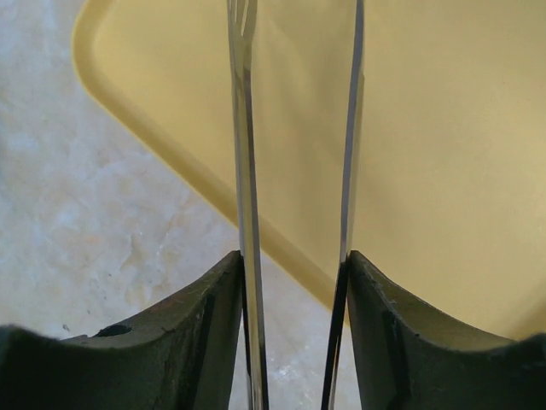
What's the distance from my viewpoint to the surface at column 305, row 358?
0.230 m.

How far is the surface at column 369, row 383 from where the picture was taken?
0.102 m.

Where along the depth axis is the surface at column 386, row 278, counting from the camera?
0.109 m.

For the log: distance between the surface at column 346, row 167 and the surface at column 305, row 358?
0.122 m.

